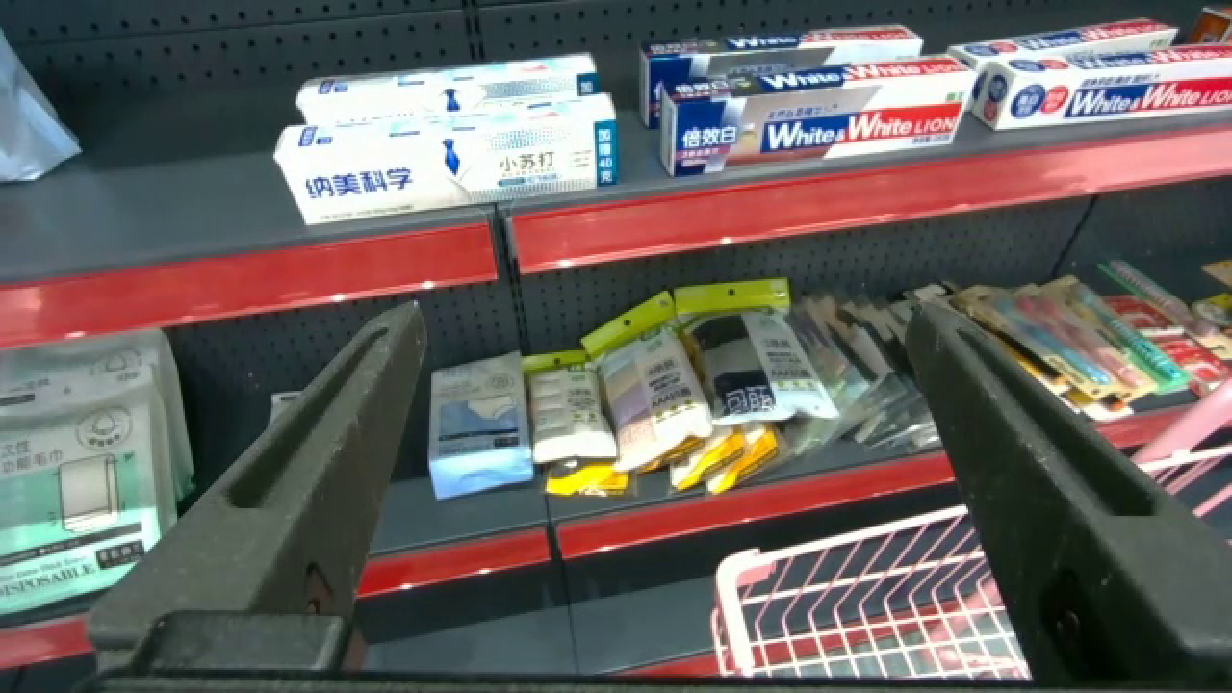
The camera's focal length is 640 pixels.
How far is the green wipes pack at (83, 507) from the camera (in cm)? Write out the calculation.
Physical size ≈ 23.8 cm
Edge pixels: (74, 377), (89, 592)
Size in pixels = √((89 - 74)² + (592 - 377)²) = 216 px
Depth = focal length · physical size / size in pixels = 640 · 23.8 / 216 = 70.5 cm
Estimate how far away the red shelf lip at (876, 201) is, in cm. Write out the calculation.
Physical size ≈ 3.8 cm
Edge pixels: (872, 171), (879, 222)
Size in pixels = √((879 - 872)² + (222 - 171)²) = 51 px
Depth = focal length · physical size / size in pixels = 640 · 3.8 / 51 = 47.7 cm
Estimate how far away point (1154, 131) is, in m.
0.495
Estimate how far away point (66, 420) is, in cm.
70.3
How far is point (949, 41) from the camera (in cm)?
66.5
